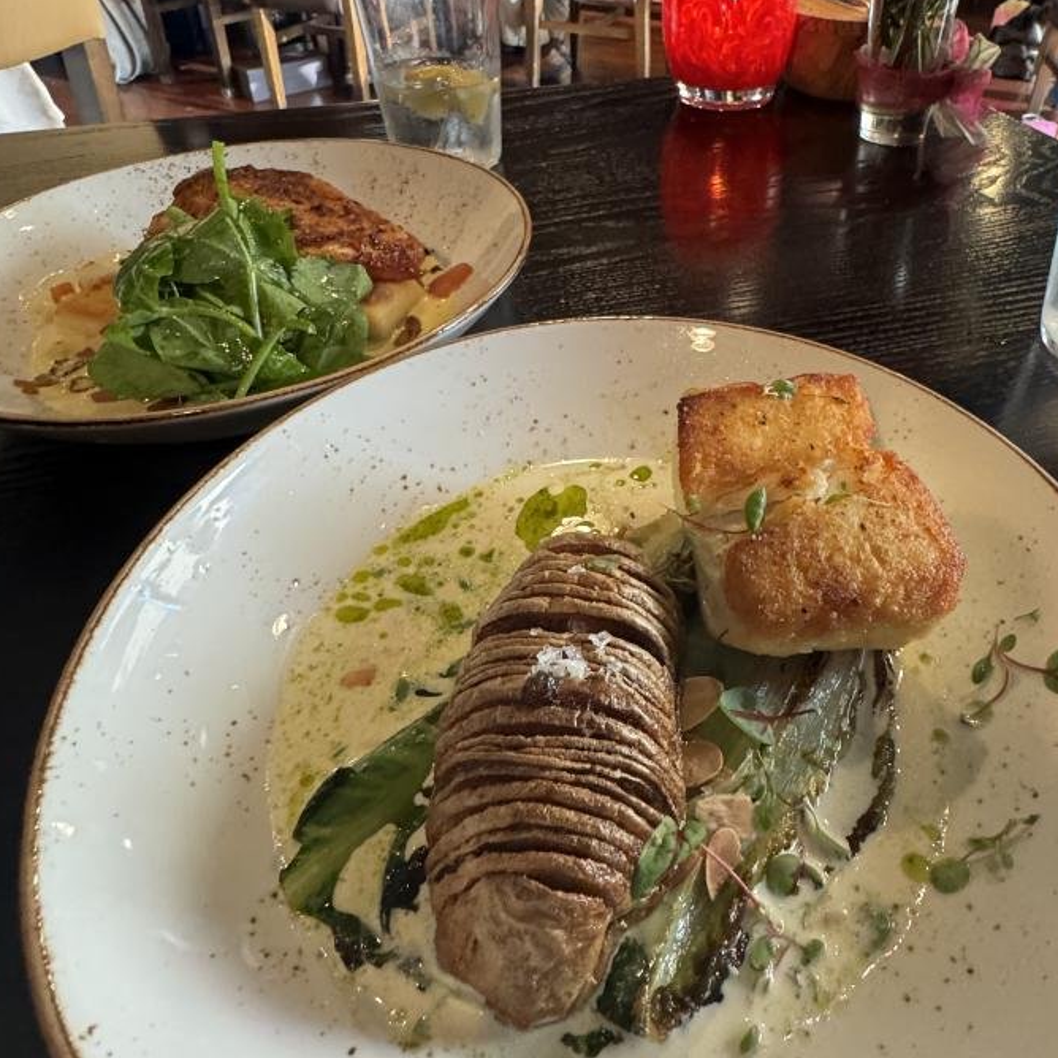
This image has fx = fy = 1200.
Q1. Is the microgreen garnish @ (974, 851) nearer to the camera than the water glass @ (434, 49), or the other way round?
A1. microgreen garnish

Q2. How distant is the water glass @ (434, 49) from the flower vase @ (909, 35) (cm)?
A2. 24.6

